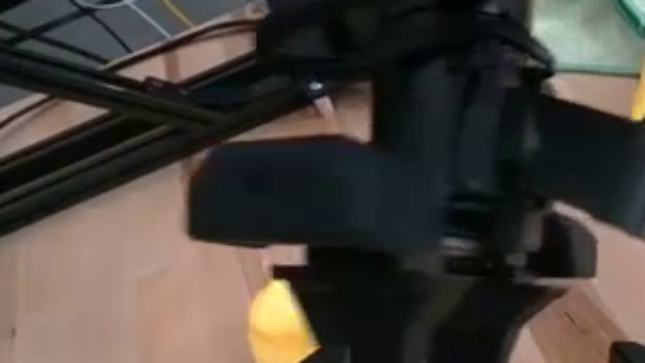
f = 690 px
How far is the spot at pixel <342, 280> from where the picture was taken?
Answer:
20.1 centimetres.
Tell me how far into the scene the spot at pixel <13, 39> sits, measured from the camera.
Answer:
52.2 centimetres.
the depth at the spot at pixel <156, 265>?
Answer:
49.1 centimetres.
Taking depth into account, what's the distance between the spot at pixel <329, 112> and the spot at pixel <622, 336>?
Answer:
28.7 centimetres.
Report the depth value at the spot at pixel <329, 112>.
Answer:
54.4 centimetres.
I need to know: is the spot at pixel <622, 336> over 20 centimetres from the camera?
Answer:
Yes.
